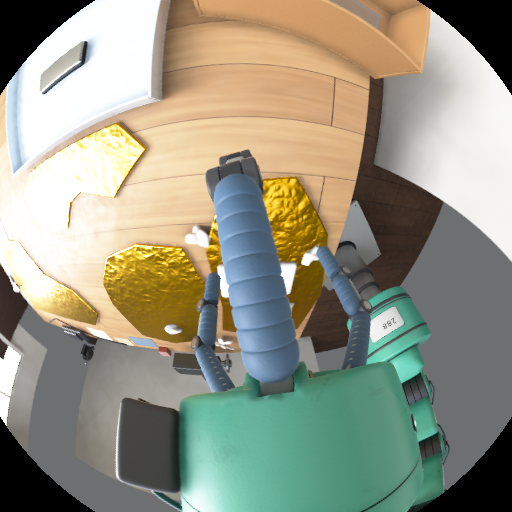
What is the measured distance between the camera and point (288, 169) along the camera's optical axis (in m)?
0.36

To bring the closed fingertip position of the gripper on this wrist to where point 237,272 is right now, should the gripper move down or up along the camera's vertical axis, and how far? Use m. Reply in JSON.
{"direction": "down", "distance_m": 0.022}

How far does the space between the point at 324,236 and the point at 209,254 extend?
1.021 ft

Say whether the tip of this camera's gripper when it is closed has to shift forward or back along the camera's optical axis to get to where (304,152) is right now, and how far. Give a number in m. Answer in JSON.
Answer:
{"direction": "forward", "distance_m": 0.160}

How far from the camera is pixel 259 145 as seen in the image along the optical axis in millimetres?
322

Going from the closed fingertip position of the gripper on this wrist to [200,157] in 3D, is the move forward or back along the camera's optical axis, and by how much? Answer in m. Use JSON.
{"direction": "forward", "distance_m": 0.150}

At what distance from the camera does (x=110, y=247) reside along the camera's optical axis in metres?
0.43

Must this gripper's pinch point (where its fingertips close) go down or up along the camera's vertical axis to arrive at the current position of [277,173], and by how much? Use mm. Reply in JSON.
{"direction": "up", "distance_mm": 159}

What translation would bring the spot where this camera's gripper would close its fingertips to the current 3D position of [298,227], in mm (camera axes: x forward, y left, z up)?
(267, -101, 53)

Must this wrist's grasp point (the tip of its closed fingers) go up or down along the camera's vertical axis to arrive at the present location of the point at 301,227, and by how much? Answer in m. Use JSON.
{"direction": "up", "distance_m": 0.053}

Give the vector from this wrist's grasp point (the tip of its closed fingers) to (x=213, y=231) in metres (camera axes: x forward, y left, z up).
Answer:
(0.254, 0.107, 0.041)

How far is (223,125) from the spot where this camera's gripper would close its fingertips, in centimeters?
27.1

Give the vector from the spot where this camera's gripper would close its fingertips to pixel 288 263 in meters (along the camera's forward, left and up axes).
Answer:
(0.322, -0.085, -0.039)

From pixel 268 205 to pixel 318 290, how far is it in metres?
0.37

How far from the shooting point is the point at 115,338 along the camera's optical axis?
81.4cm

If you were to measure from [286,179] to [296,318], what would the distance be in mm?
561

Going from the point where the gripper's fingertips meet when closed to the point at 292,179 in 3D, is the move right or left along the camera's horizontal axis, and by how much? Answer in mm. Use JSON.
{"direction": "right", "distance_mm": 74}

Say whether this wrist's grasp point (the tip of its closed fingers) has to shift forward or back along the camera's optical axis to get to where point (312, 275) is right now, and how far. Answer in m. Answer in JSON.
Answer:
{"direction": "forward", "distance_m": 0.382}

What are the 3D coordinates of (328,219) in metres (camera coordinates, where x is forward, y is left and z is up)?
(0.444, -0.190, 0.095)

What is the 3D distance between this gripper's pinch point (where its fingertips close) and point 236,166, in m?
0.12
